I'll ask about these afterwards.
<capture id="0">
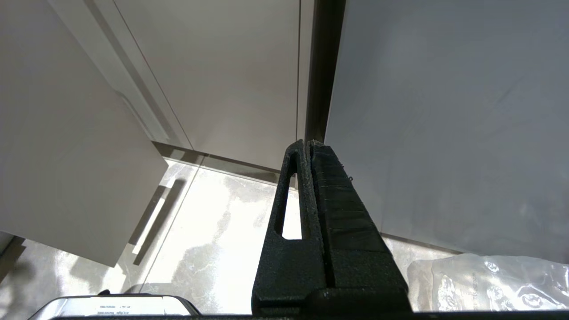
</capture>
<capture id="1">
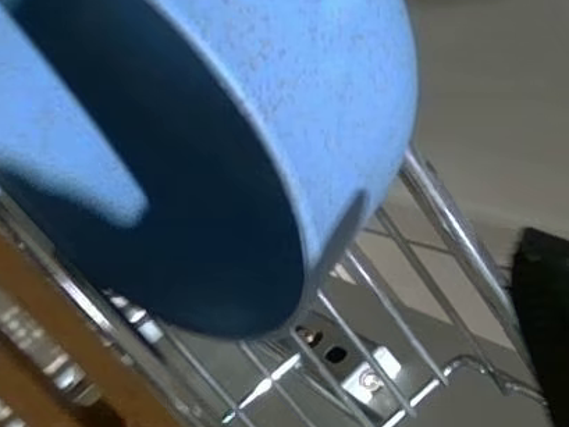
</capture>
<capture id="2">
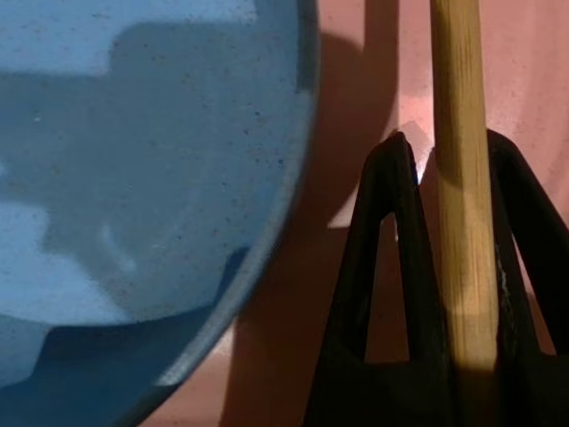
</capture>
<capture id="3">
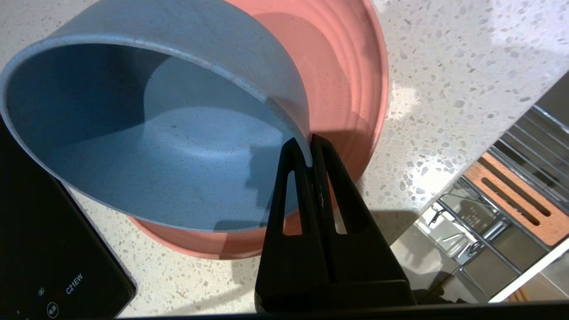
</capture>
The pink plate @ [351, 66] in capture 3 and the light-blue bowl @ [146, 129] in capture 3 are 13 cm apart.
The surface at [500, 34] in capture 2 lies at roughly 13 cm from the camera.
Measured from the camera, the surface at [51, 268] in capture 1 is 18 cm away.
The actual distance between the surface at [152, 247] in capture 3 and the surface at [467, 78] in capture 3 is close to 24 cm.
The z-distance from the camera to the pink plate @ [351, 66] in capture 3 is 17 cm.
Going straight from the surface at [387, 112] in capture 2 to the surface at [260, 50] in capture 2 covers 3 cm.
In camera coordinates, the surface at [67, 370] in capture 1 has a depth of 19 cm.
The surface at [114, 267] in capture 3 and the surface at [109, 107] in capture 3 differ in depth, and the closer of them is the surface at [109, 107] in capture 3.
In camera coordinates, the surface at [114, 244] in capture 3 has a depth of 23 cm.
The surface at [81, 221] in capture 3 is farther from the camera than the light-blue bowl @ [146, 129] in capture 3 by 7 cm.
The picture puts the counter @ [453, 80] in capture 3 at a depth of 16 cm.
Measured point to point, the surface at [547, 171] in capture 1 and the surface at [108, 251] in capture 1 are 25 cm apart.
